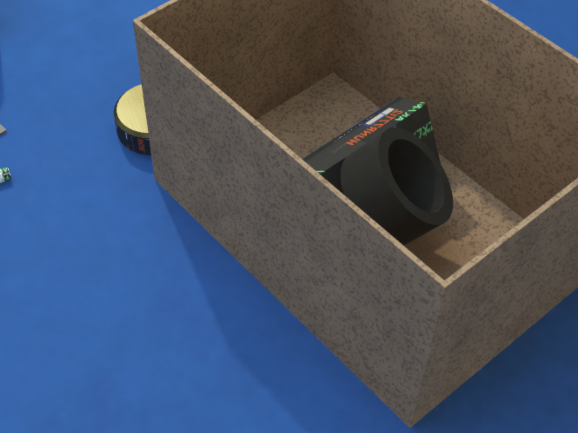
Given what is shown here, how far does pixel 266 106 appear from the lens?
1.100 m

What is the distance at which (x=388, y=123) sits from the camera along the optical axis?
3.197 feet

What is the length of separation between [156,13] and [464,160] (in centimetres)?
36.6

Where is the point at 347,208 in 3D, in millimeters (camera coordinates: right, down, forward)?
(44, -6, 752)

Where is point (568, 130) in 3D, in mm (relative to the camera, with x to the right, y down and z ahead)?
(252, -78, 901)

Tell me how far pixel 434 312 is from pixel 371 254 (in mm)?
67

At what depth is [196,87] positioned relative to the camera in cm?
84.6

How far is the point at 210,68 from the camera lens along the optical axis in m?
0.989

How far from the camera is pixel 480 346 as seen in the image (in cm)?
86.4

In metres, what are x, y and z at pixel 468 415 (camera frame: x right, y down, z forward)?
(0.159, 0.177, 0.884)

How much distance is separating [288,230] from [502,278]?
0.614ft

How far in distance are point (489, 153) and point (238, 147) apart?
29.5cm

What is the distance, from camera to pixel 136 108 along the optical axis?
3.499 feet

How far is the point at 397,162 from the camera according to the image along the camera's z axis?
0.950 metres

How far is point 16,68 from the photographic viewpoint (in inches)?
45.42

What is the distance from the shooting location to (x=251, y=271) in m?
0.971
